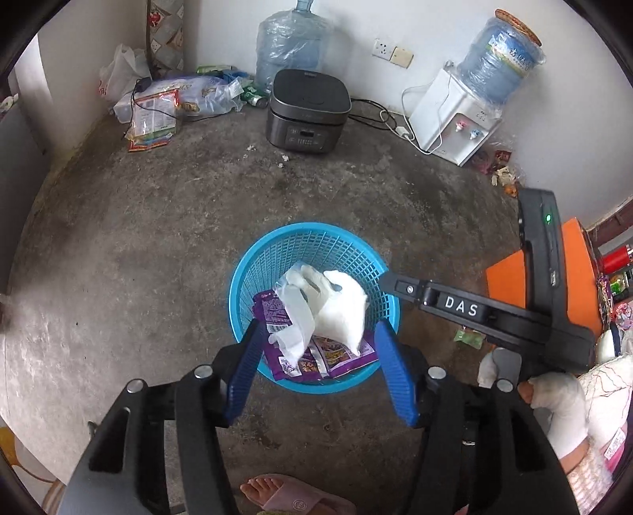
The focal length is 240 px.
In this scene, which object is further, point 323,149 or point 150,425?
point 323,149

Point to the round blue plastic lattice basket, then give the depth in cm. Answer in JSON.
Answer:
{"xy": [273, 254], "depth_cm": 39.1}

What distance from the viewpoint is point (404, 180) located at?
31.61 inches

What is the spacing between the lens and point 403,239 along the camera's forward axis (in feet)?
2.293

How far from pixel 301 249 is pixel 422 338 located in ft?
1.378

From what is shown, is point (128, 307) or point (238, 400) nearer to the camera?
point (238, 400)

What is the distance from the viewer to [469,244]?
782 millimetres

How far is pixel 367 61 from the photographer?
30.09 inches

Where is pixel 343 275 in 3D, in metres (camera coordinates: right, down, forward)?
(0.045, 0.014, 0.409)

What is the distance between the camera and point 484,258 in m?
0.781

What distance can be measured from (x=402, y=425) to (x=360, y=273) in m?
0.432

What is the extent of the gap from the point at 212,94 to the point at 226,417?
3.125 feet

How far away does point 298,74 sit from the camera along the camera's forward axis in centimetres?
59.4

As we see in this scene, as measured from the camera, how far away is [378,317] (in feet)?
1.271

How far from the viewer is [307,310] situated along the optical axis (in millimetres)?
359

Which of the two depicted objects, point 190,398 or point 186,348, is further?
point 186,348

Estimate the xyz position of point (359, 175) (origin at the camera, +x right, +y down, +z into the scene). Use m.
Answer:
(0.139, -0.299, 0.749)

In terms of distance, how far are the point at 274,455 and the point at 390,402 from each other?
0.307 m
